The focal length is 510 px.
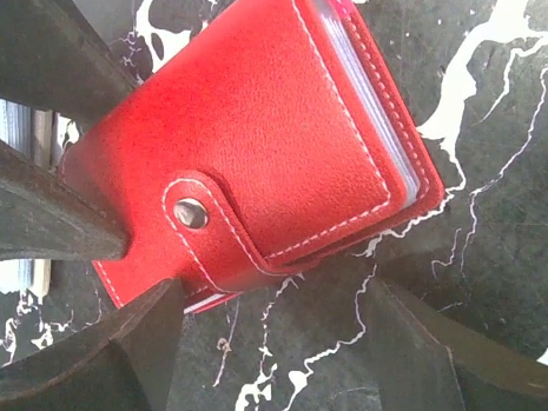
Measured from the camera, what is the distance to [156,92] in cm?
14.0

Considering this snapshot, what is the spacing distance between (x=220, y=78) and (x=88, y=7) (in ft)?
0.33

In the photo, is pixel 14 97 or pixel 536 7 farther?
pixel 14 97

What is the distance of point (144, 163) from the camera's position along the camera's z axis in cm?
14.6

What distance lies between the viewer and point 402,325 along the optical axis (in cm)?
10.7

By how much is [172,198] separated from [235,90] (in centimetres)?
3.5

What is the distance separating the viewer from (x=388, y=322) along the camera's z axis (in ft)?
0.39

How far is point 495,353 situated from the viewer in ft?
0.27

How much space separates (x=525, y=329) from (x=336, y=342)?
5.7 centimetres

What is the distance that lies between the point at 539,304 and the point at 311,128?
7.5cm

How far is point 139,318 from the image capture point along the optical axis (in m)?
0.11

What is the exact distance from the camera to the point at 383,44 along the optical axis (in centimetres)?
14.1

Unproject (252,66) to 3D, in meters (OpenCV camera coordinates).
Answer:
(-0.005, -0.033, 0.122)

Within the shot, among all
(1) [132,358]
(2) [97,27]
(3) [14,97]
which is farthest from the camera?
(2) [97,27]

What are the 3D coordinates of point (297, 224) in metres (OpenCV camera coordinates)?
(0.006, 0.005, 0.124)

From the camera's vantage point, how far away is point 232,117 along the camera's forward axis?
0.13 m

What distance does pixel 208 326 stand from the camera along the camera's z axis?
193 millimetres

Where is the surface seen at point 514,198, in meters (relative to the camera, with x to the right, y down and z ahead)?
(0.061, -0.002, 0.129)

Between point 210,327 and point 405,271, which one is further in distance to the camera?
point 210,327

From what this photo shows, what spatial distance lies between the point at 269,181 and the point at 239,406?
0.346 feet

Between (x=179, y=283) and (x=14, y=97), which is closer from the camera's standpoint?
(x=179, y=283)

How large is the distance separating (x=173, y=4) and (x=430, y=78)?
93mm

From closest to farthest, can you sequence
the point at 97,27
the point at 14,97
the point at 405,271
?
the point at 405,271, the point at 14,97, the point at 97,27
